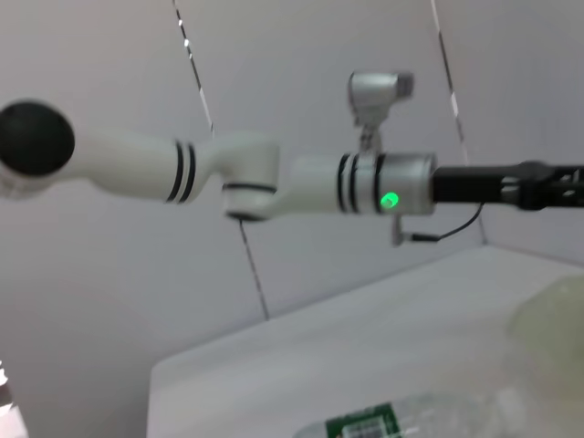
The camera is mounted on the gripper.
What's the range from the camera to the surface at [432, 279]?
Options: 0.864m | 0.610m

0.864m

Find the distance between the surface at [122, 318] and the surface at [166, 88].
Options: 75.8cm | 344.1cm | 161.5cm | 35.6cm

35.6cm

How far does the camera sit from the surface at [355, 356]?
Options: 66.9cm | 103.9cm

66.9cm

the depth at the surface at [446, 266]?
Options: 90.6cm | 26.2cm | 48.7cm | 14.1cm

90.6cm

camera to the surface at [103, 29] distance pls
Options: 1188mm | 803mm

803mm

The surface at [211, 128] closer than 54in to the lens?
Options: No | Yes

Yes

